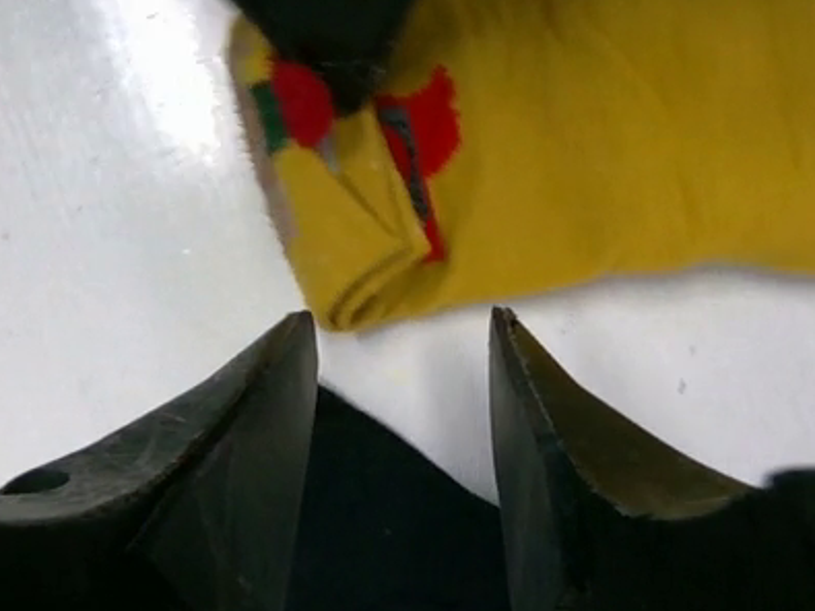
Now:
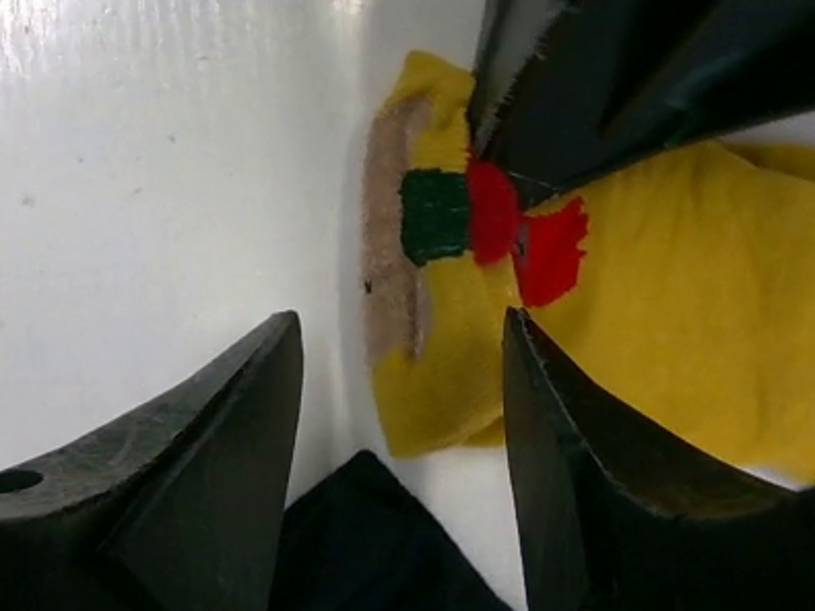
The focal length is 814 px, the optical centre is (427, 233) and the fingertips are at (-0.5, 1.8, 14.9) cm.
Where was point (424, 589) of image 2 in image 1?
[388, 488]
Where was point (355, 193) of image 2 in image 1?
[228, 132]
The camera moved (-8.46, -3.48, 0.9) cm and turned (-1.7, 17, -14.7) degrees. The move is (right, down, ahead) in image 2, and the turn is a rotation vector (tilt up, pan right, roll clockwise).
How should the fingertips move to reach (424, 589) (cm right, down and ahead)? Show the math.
Match in image 1: (388, 488)
Lens distortion: small
With the camera's turn undone = (388, 488) rotated by (1.7, -17, 14.7) degrees = (72, 428)
Shift in x = 72 - 424 = -352 px
Pixels from centre = 72 - 427 = -355 px
Depth = (focal length * move right - pixels from centre * move ahead) / shift = (814 * (-8.46) - (-355) * 0.9) / (-352) = (-6886.44 - (-319.5)) / (-352) = -6566.94 / (-352) = 18.7 cm
Right of the camera = (x - centre x) * depth / focal length = (424 - 427) * 18.7 / 814 = -0.1 cm
Down from the camera = (y - centre y) * depth / focal length = (589 - 233) * 18.7 / 814 = 8.2 cm
From the fingertips = (right, down, depth) - fingertips = (-0.1, 8.2, 18.7) - (-0.5, 1.8, 14.9) = (0.4, 6.4, 3.8) cm
Between the fingers? no
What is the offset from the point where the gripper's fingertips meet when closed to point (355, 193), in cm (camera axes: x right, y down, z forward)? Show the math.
Match in image 1: (228, 132)
Lens distortion: small
With the camera's turn undone = (228, 132) rotated by (1.7, -17, 14.7) degrees = (-14, 6)
Shift in x = -14 - 355 = -369 px
Pixels from centre = -14 - 427 = -441 px
Depth = (focal length * move right - pixels from centre * move ahead) / shift = (814 * (-8.46) - (-441) * 0.9) / (-369) = (-6886.44 - (-396.9)) / (-369) = -6489.54 / (-369) = 17.6 cm
Right of the camera = (x - centre x) * depth / focal length = (355 - 427) * 17.6 / 814 = -1.6 cm
Down from the camera = (y - centre y) * depth / focal length = (193 - 233) * 17.6 / 814 = -0.9 cm
From the fingertips = (right, down, depth) - fingertips = (-1.6, -0.9, 17.6) - (-0.5, 1.8, 14.9) = (-1.1, -2.7, 2.7) cm
Between the fingers? no
